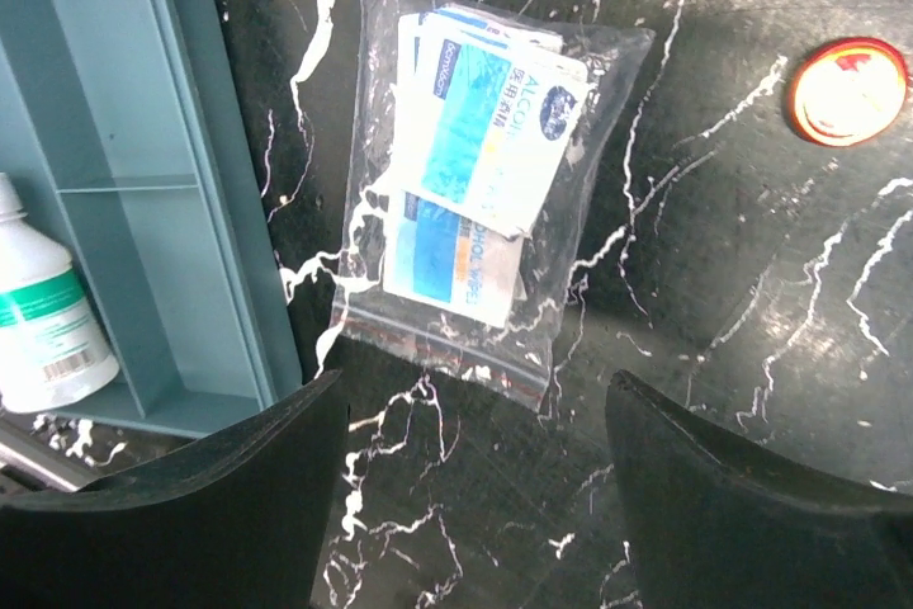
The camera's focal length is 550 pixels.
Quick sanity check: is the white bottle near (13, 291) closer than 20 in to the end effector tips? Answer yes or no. Yes.
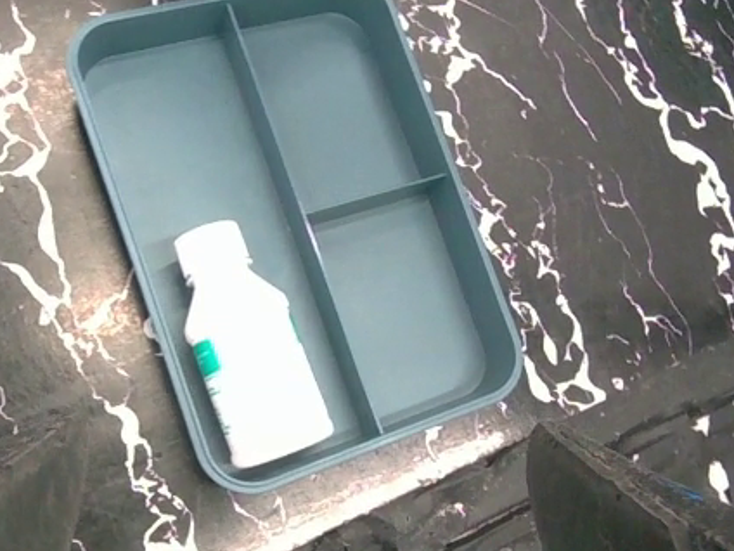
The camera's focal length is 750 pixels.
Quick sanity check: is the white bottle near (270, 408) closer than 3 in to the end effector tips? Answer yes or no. No.
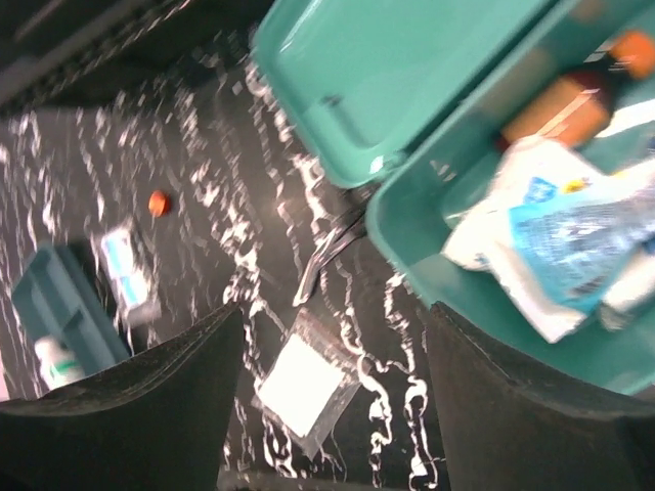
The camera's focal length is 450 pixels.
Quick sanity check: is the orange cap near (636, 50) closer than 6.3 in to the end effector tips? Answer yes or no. No.
